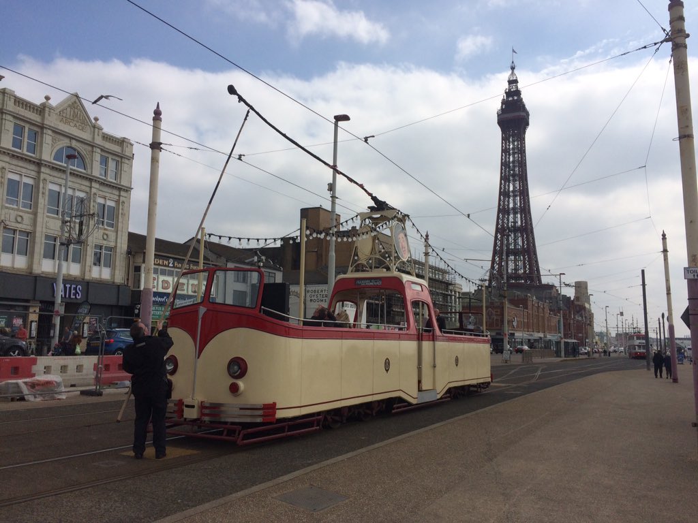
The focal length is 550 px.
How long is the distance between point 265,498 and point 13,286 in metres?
32.9

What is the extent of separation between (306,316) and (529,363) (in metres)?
20.1

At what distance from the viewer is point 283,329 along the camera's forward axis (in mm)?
8016

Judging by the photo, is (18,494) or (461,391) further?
(461,391)

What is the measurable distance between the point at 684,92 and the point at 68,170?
31813 mm

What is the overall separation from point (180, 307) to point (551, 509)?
5.82m

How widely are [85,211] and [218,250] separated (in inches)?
800

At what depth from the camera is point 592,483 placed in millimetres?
6457

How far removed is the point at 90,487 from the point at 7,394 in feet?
30.5

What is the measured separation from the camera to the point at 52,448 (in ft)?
25.6

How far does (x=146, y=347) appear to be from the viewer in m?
7.13

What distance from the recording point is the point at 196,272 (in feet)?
28.0

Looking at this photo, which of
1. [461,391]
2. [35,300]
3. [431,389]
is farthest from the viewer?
[35,300]

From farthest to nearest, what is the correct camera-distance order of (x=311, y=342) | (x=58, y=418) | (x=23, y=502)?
(x=58, y=418), (x=311, y=342), (x=23, y=502)

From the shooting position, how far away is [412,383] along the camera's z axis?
38.6ft

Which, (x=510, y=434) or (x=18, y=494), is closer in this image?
(x=18, y=494)

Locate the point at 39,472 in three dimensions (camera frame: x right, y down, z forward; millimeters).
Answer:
(-3649, 2490, 6434)

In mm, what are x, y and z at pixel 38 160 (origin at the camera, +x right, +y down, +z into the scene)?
(-19618, -6396, 34438)

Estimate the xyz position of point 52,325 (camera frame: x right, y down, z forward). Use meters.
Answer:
(-9.91, 2.13, 18.20)

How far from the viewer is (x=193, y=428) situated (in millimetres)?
8891

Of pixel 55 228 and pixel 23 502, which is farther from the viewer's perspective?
pixel 55 228

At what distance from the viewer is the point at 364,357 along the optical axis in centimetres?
995

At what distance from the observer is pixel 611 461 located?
7637 mm
